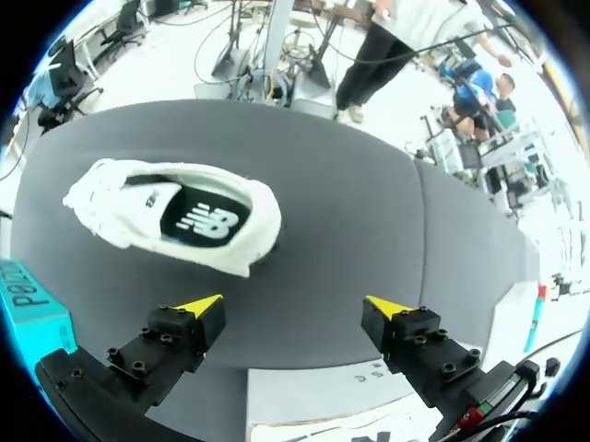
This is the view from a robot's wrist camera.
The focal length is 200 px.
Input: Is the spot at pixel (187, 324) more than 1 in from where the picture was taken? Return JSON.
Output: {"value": true}
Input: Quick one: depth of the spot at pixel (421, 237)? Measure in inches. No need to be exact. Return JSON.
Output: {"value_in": 11}
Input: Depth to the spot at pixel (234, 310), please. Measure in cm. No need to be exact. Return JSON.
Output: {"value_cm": 20}
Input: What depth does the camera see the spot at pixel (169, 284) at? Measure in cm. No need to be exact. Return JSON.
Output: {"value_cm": 19}
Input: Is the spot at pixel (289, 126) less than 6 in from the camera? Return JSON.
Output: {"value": false}
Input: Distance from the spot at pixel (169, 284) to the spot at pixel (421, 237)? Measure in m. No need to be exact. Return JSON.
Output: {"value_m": 0.38}
